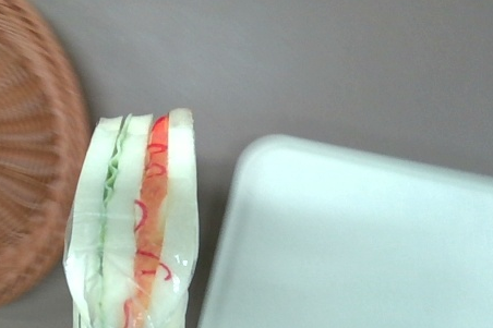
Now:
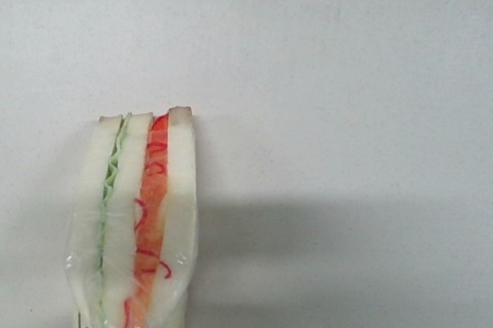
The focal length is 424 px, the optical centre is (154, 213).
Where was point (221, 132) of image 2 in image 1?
[426, 264]
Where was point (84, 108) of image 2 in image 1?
[350, 233]
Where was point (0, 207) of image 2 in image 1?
[280, 275]
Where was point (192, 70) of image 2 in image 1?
[421, 227]
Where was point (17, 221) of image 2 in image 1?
[288, 285]
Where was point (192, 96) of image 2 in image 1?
[415, 241]
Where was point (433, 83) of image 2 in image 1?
out of view
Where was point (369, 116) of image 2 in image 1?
out of view
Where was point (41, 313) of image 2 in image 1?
out of view
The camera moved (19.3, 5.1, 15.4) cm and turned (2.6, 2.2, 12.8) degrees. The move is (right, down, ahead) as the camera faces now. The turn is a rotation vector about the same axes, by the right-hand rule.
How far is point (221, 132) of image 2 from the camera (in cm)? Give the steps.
Same point in image 1: (426, 264)
Lens distortion: small
Corrected for the turn = (426, 264) rotated by (-2.6, -2.2, -12.8) degrees = (411, 223)
Shift in x = 411 - 221 = 190 px
Pixels from centre = 411 - 154 = 257 px
Depth = (focal length · move right - pixels from centre · move ahead) / shift = (424 · 19.3 - 257 · 15.4) / 190 = (8183.2 - 3957.8) / 190 = 4225.4 / 190 = 22.2 cm
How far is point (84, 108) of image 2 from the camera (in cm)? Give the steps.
Same point in image 1: (350, 233)
Lens distortion: small
Corrected for the turn = (350, 233) rotated by (-2.6, -2.2, -12.8) degrees = (333, 210)
Shift in x = 333 - 84 = 249 px
Pixels from centre = 333 - 154 = 179 px
Depth = (focal length · move right - pixels from centre · move ahead) / shift = (424 · 19.3 - 179 · 15.4) / 249 = (8183.2 - 2756.6) / 249 = 5426.6 / 249 = 21.8 cm
